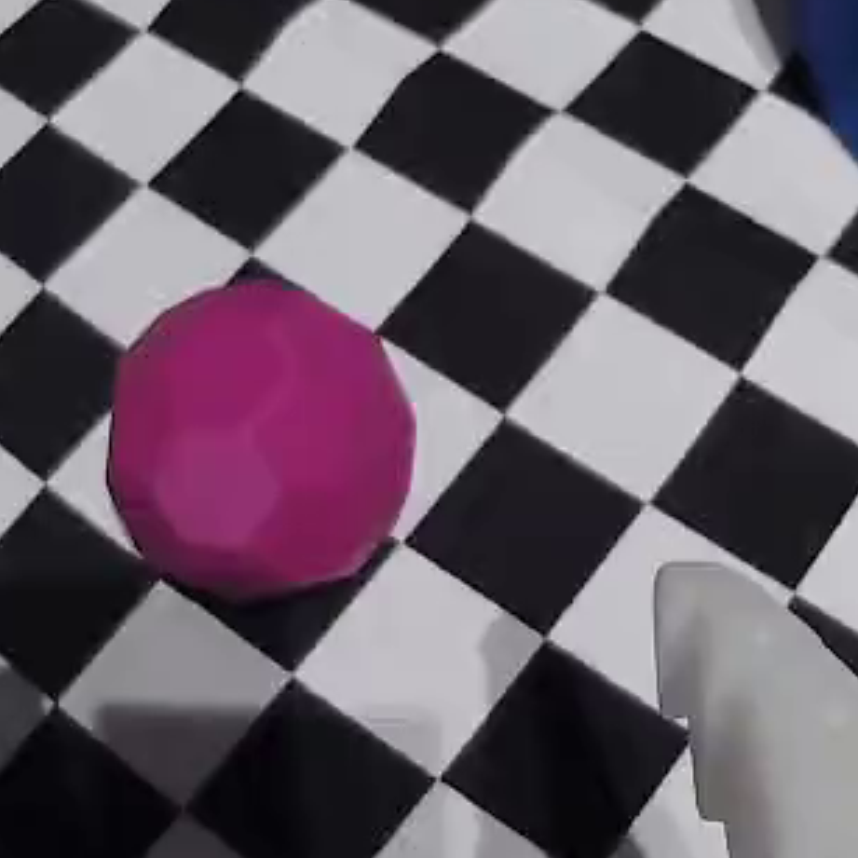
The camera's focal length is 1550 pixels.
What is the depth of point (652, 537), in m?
0.175
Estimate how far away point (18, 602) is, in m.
0.173
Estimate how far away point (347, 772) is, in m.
0.163
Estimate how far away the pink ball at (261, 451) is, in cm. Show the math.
True size ≈ 3.3 cm
Edges: (261, 283), (261, 596)
Size in pixels = 596 - 283 = 313 px
Depth = focal length × true size / size in pixels = 1550 × 3.3 / 313 = 16.3 cm
